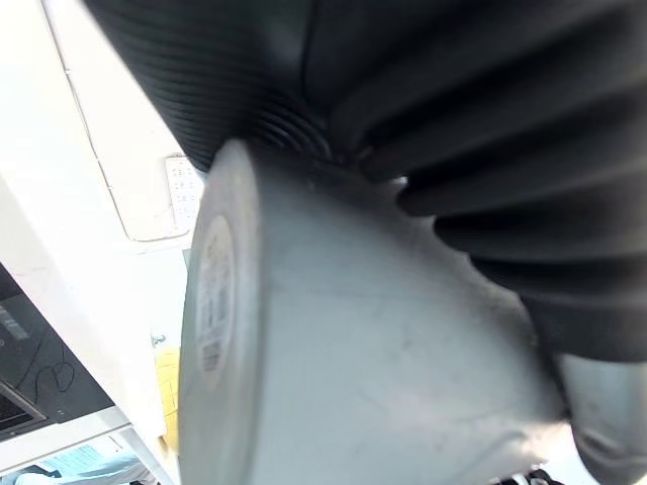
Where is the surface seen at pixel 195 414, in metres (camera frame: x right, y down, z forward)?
(-0.034, 0.042, 0.078)

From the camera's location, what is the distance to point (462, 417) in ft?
0.23

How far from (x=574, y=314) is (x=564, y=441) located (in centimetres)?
4.3

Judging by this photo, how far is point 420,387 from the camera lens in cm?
6.7

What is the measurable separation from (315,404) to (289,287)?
0.02m

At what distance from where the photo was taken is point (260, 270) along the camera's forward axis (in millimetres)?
62

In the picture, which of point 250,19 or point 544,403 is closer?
point 250,19

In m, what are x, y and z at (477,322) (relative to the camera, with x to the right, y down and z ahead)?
(0.037, 0.018, 0.077)

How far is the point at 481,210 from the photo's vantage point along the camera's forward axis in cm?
5.8

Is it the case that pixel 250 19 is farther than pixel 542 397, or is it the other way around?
pixel 542 397

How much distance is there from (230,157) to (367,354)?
0.06 m

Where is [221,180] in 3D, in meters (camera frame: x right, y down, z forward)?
(-0.028, -0.018, 0.079)

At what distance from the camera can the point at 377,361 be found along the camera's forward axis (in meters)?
0.07

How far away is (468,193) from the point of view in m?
0.06

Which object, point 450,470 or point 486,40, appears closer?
point 486,40

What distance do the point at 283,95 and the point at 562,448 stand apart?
4.51 inches

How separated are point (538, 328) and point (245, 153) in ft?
0.27

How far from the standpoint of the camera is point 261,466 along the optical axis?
0.06m

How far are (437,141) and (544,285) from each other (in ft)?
0.12

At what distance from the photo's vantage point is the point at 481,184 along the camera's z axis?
0.06 metres

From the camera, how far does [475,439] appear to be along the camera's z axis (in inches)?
2.81
